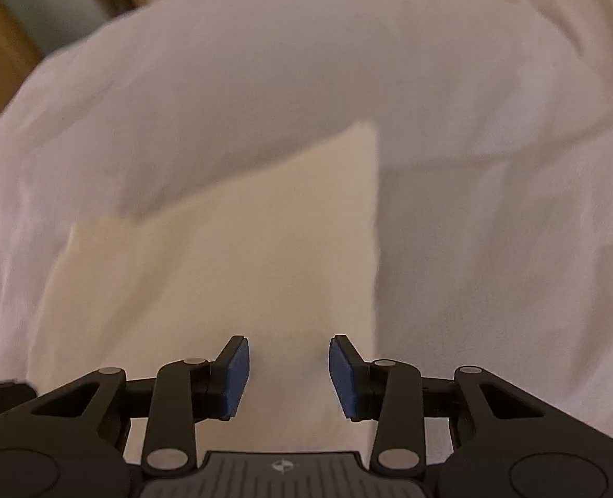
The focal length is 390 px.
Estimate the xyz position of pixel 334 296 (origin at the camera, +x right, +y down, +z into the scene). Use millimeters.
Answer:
(15, 26, 213)

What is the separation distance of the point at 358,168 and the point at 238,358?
0.168 metres

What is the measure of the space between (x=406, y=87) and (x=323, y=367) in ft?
0.736

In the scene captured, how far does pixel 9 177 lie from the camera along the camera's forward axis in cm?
39.5

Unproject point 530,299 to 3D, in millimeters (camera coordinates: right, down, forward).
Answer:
(114, 25, 174)

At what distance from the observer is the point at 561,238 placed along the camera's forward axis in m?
0.183

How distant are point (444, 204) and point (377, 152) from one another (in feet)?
0.195

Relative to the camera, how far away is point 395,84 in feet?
0.961

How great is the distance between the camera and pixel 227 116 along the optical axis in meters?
0.337

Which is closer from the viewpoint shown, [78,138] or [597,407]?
[597,407]

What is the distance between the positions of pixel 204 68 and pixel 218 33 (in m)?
0.099

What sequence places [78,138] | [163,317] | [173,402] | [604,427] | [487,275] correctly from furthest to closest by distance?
[78,138]
[163,317]
[487,275]
[604,427]
[173,402]

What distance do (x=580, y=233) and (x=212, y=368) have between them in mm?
201

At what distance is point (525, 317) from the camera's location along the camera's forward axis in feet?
0.561

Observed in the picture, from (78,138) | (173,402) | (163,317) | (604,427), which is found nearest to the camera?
(173,402)

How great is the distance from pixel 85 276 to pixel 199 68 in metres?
0.281

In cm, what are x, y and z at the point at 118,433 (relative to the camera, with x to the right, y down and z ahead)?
(-4.1, 4.0, 7.2)

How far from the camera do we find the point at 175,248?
271 mm

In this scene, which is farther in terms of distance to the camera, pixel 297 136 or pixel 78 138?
pixel 78 138

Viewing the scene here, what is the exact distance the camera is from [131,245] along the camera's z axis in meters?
0.285

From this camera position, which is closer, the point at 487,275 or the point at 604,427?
the point at 604,427

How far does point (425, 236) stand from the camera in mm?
212

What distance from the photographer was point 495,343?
17.0cm
